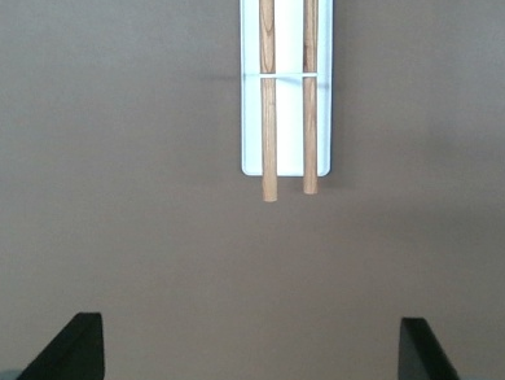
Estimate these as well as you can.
- Am I supposed to move up or down in my camera frame to point at the white tray at <288, 117>?
- Move up in the image.
- How far does the white tray at <288, 117> lie from the point of view of this shot? (Unit: mm) Roughly is fine.
- Its depth is about 596 millimeters.
- How far sideways must you move the gripper to be aligned with the white tray at <288, 117>? (Unit: mm) Roughly is fine.
- Should be 15 millimeters right.
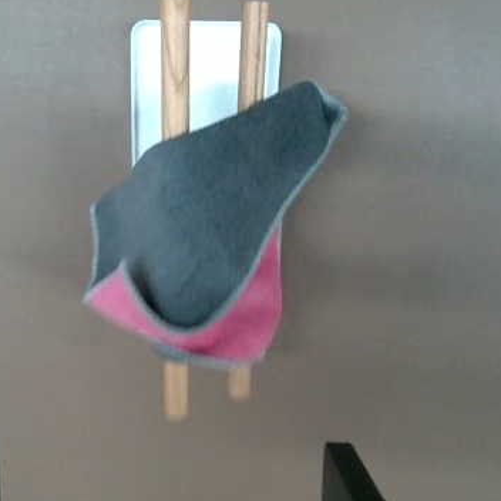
- Am I supposed to move up or down in my camera frame to point at the cloth at <214, 221>?
- Move up in the image.
- How far does the cloth at <214, 221> lie from the point of view of this shot? (Unit: mm) Roughly is fine.
- Its depth is about 300 millimeters.
- How far sideways must you move the gripper to be aligned with the cloth at <214, 221>? (Unit: mm) Roughly is fine.
- Should be 20 millimeters right.
